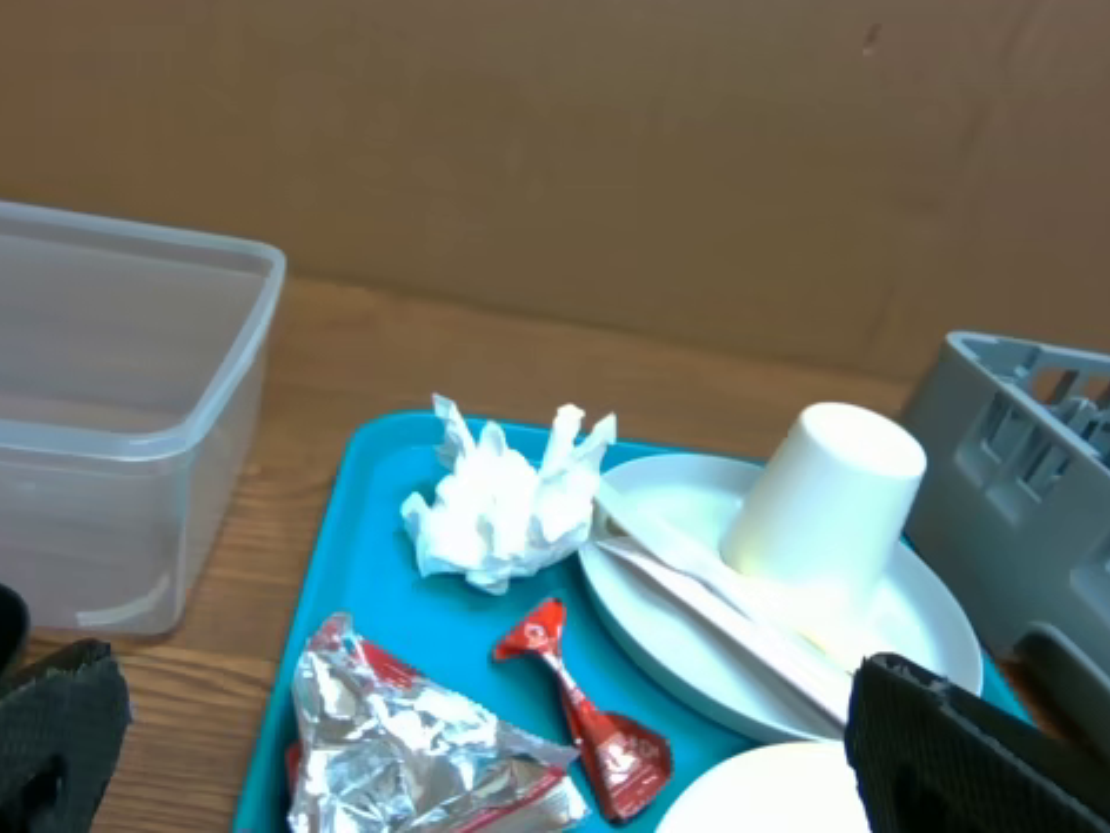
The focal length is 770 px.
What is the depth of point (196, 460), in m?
0.251
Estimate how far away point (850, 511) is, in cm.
34.5
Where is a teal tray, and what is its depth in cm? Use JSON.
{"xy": [431, 620], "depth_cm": 32.0}
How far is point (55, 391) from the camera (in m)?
0.413
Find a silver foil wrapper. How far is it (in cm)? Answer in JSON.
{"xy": [417, 763], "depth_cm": 23.4}
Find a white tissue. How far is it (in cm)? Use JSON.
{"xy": [504, 525], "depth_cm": 32.6}
